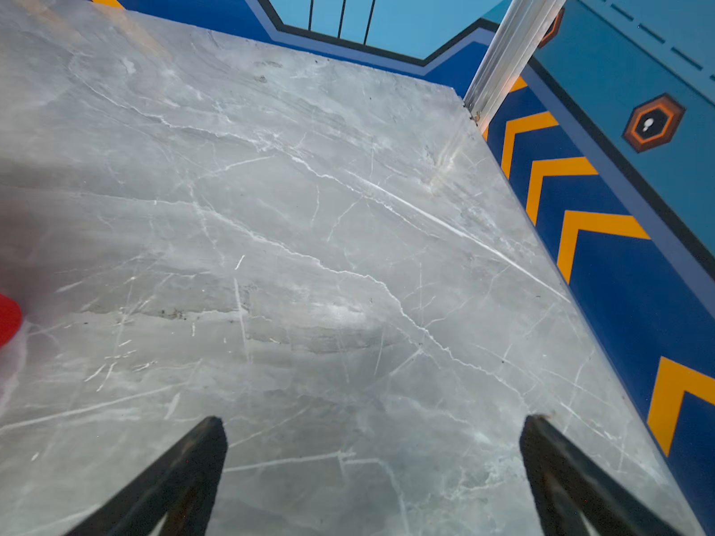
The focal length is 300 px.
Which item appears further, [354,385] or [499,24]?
[499,24]

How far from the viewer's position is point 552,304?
10.07 inches

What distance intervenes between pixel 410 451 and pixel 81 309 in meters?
0.19

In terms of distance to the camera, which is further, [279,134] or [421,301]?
[279,134]

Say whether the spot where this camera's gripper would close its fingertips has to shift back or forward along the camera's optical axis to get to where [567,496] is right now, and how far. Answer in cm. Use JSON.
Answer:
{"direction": "back", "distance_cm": 2.0}

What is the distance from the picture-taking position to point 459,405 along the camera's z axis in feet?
0.62

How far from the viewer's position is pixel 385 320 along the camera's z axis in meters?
0.21

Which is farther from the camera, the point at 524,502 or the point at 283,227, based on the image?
the point at 283,227

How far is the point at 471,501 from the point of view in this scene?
0.16m

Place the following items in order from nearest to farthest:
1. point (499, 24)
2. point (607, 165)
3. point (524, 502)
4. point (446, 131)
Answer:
point (524, 502), point (607, 165), point (446, 131), point (499, 24)

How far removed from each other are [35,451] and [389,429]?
0.16m

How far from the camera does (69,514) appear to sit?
0.13 metres

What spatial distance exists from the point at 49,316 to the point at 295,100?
0.26 metres

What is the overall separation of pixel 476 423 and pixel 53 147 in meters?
0.33

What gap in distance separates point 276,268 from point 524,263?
22.2 cm

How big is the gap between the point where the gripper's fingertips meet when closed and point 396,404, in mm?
91

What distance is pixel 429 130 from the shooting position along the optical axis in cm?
35.7

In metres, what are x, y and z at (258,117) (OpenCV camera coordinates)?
(-0.092, -0.132, 0.286)

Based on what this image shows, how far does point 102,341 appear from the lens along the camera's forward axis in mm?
162

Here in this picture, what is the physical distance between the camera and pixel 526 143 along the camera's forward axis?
0.40 meters

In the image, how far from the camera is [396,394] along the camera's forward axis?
0.18 metres

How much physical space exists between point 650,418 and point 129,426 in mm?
396

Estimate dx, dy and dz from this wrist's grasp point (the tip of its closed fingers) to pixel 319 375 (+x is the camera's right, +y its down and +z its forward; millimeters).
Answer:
(-28, 10, 83)

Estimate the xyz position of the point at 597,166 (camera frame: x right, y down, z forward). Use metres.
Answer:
(0.258, -0.101, 0.307)

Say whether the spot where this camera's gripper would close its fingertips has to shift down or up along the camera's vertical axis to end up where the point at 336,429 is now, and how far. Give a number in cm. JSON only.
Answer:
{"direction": "down", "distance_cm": 3.3}

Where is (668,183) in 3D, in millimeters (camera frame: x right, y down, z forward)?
(277, -70, 251)

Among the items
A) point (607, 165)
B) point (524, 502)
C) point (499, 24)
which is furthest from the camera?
point (499, 24)
